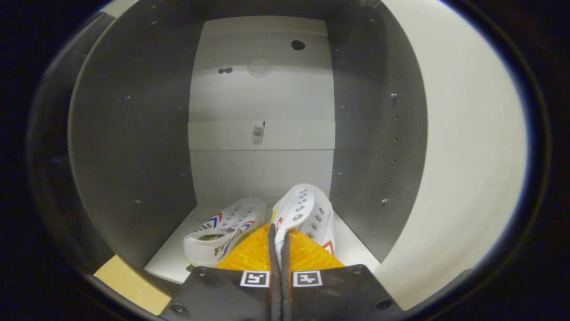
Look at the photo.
Which one is less deep in the scene, the spot at (216, 156) or the spot at (151, 103)? Tell me briefly. Answer: Should be the spot at (151, 103).
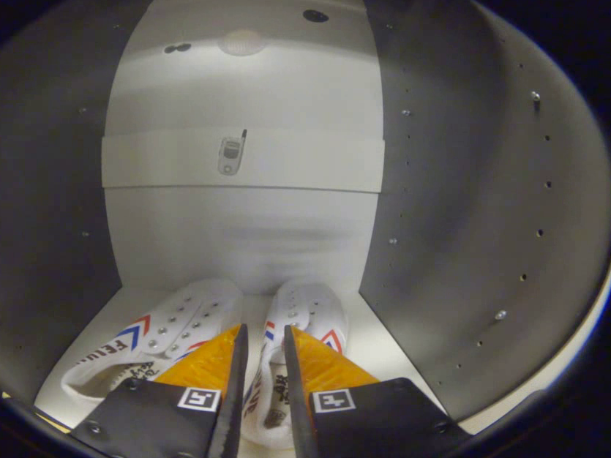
Which one is less deep in the scene, the spot at (134, 367) or the shelf strip near (314, 162)? Tell me briefly. Answer: Should be the spot at (134, 367).
